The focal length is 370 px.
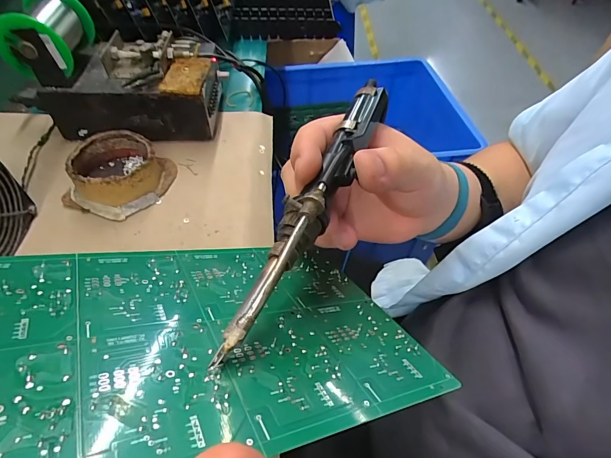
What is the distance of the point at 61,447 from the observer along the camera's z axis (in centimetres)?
10.6

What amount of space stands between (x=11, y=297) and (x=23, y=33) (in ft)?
1.087

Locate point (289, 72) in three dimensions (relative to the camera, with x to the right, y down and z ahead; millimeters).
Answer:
(-45, -423, 991)

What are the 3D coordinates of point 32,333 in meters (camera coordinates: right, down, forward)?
(-0.104, 0.040, 0.140)

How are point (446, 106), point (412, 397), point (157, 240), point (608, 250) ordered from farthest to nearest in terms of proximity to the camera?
point (446, 106)
point (157, 240)
point (608, 250)
point (412, 397)

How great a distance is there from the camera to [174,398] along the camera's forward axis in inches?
5.08

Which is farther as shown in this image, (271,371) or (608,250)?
(608,250)

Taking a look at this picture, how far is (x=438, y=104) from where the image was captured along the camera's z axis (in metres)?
1.144

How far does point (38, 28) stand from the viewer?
352 mm

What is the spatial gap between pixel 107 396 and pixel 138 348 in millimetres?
24

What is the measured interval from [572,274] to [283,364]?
194 millimetres

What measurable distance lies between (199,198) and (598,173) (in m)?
0.335

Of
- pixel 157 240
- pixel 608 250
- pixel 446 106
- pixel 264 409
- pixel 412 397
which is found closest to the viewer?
pixel 264 409

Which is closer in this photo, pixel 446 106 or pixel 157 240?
pixel 157 240

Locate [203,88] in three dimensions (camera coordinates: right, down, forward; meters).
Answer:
(-0.113, -0.155, 0.402)

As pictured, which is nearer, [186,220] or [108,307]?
[108,307]

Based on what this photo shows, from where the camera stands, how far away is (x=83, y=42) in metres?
0.432

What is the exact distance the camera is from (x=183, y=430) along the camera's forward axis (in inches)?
4.71

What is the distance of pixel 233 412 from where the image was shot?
0.427 ft

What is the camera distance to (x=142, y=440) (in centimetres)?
11.3

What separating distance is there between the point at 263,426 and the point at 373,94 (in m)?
0.198

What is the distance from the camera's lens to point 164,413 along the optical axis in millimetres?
123

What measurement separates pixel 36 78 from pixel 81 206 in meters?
0.151
